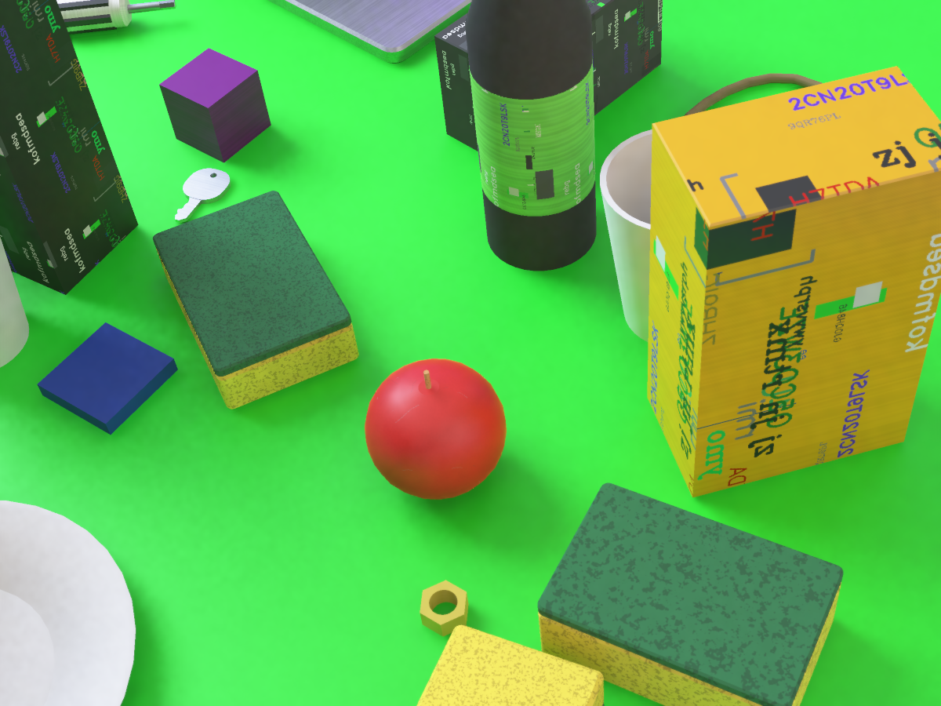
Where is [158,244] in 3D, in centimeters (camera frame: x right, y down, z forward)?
(-16.5, -5.7, 72.6)

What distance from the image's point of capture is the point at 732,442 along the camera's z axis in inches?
23.81

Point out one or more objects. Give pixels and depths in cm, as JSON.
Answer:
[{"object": "sponge", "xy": [256, 299], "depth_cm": 69.3}, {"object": "nut", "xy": [441, 596], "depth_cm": 60.1}]

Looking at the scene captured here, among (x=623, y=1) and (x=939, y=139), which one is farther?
(x=623, y=1)

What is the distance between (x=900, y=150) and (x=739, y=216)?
71mm

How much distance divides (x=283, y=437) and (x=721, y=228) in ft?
0.870

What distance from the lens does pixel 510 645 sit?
555 mm

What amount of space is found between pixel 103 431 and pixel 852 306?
0.367 metres

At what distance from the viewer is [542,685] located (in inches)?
21.36

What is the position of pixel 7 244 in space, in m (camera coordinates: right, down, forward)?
(-0.251, -0.059, 0.746)

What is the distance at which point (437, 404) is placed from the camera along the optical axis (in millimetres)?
603

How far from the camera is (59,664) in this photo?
23.41 inches

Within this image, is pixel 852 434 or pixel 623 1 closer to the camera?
pixel 852 434

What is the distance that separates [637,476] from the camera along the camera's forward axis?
0.640 m

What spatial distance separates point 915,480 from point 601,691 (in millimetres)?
186

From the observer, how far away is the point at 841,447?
2.066ft

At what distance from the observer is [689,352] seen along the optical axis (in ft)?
1.875

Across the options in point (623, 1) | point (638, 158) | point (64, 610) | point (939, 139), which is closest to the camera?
point (939, 139)
